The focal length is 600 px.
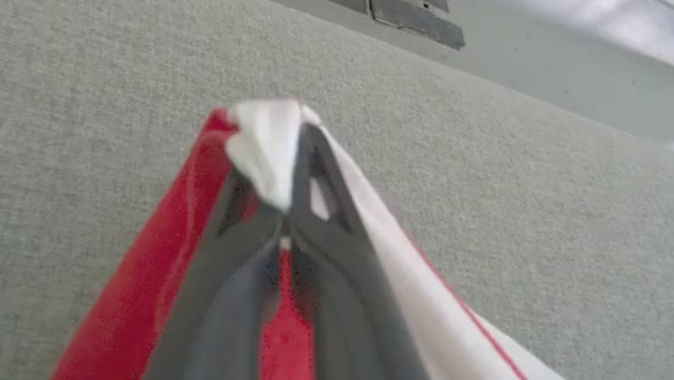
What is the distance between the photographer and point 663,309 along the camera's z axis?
272 mm

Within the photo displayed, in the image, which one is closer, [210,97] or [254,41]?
[210,97]

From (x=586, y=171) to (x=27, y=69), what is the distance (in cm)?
23.9

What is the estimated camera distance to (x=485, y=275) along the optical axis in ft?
0.719

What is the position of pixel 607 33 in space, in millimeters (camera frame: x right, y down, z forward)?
(494, -291, 1158)

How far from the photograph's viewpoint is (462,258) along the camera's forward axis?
21.6 cm

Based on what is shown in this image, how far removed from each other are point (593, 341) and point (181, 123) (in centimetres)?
16.5

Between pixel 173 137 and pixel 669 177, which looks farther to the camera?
pixel 669 177

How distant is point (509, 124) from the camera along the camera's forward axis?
10.78 inches

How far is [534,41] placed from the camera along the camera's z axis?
1005mm

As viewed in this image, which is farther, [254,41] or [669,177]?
[669,177]

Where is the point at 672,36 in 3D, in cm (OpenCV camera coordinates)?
(68.7, -32.1, 130.6)

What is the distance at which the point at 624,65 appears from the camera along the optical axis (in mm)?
1149

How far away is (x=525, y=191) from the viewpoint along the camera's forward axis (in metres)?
0.256

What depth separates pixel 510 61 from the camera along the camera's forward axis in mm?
941

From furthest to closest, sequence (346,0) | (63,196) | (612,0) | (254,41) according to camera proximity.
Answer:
(612,0)
(346,0)
(254,41)
(63,196)

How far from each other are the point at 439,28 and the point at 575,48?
0.327m

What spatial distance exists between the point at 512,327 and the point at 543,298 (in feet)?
0.075

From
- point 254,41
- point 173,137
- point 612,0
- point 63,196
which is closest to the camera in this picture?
point 63,196

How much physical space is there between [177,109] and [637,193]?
9.12 inches

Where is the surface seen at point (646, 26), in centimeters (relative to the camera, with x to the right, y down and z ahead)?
(61.6, -33.2, 126.4)

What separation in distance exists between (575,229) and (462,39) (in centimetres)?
67.8

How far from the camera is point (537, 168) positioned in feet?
0.883
